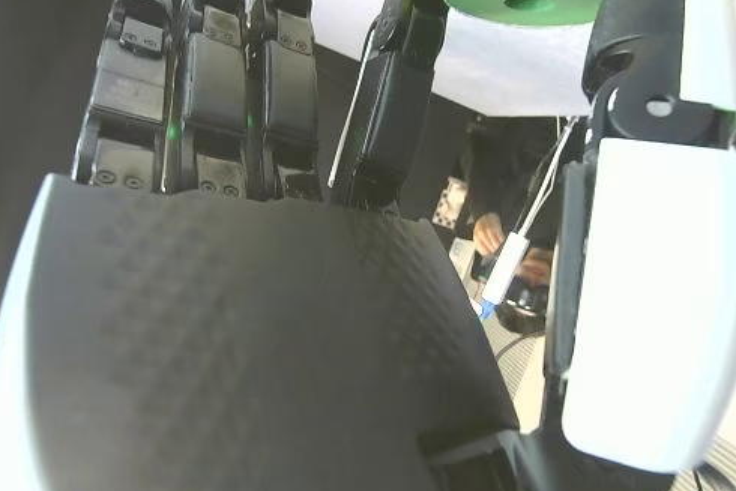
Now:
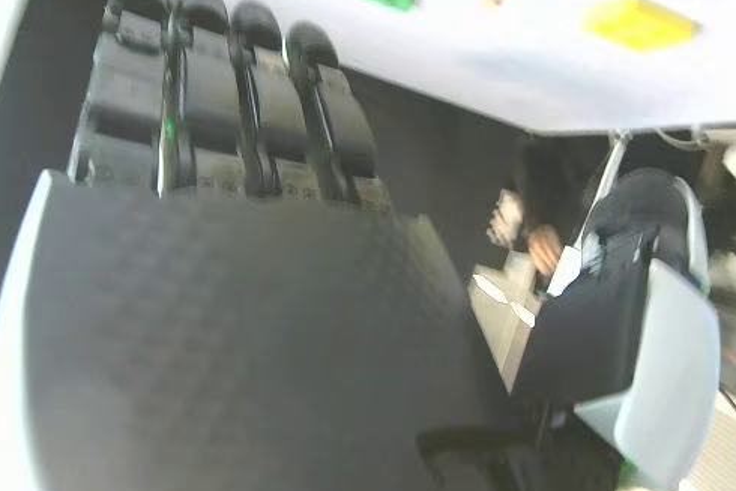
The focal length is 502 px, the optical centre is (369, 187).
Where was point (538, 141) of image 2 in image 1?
[487, 128]
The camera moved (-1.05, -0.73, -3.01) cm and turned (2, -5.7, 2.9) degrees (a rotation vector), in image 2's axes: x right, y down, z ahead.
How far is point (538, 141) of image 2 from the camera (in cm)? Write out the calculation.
Match in image 1: (487, 128)
Lens distortion: small
Corrected for the turn = (487, 128) rotated by (-2, 5.7, -2.9) degrees = (538, 137)
Shift in y = 137 - 141 = -4 px, too small to triangulate
Depth ≈ 161.1 cm
